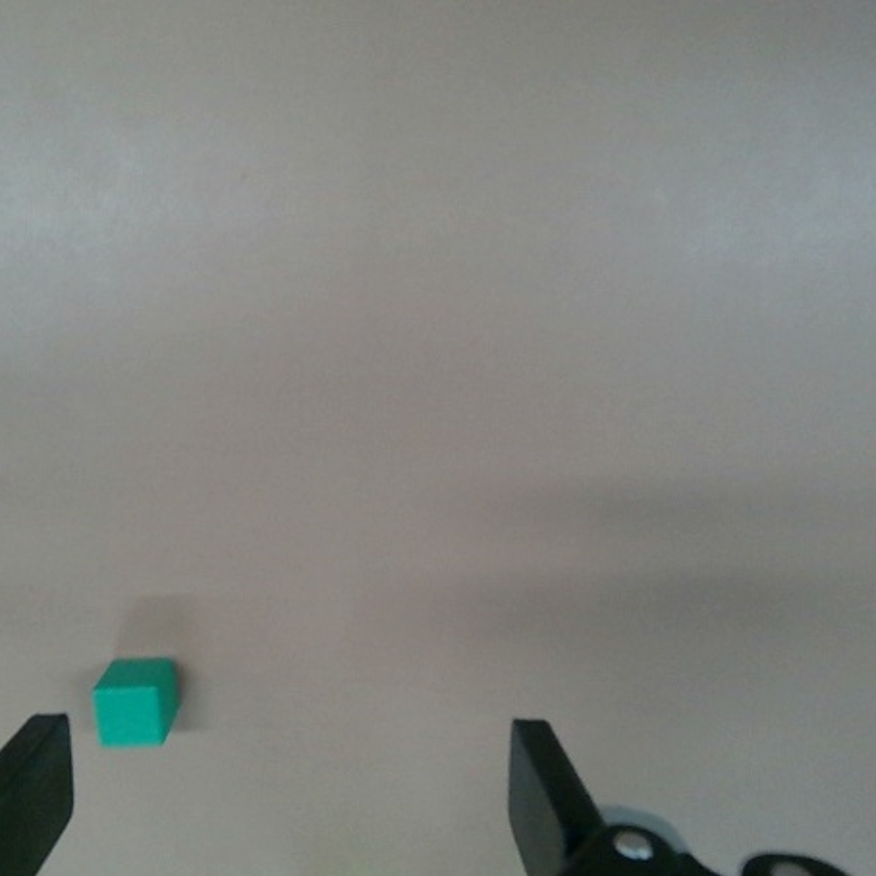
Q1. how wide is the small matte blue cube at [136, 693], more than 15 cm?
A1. no

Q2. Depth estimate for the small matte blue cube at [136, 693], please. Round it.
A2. approximately 55 cm

